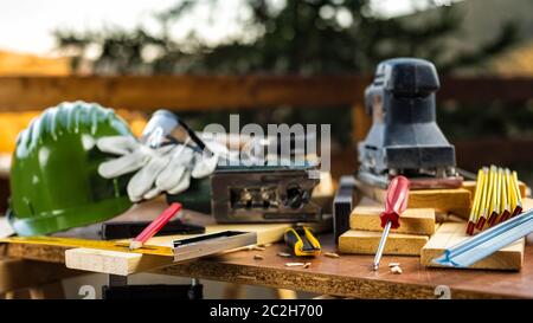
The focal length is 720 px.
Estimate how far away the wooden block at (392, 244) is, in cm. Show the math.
Edge pixels: (338, 240), (425, 244)
Physical size: about 14.4 cm
Size in pixels = sqrt((425 - 338)^2 + (244 - 240)^2) = 87 px
Depth = focal length * physical size / size in pixels = 720 * 14.4 / 87 = 119.2 cm
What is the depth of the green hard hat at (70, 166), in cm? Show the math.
Edge pixels: (65, 102), (65, 231)
Physical size: about 25.1 cm
Size in pixels = 231 - 102 = 129 px
Depth = focal length * physical size / size in pixels = 720 * 25.1 / 129 = 140.1 cm
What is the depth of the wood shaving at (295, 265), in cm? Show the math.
Edge pixels: (284, 264), (308, 264)
Physical size: about 3.6 cm
Size in pixels = 308 - 284 = 24 px
Depth = focal length * physical size / size in pixels = 720 * 3.6 / 24 = 108.0 cm
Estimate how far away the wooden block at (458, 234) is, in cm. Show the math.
Edge pixels: (423, 246), (524, 250)
Physical size: about 14.5 cm
Size in pixels = sqrt((524 - 423)^2 + (250 - 246)^2) = 101 px
Depth = focal length * physical size / size in pixels = 720 * 14.5 / 101 = 103.4 cm
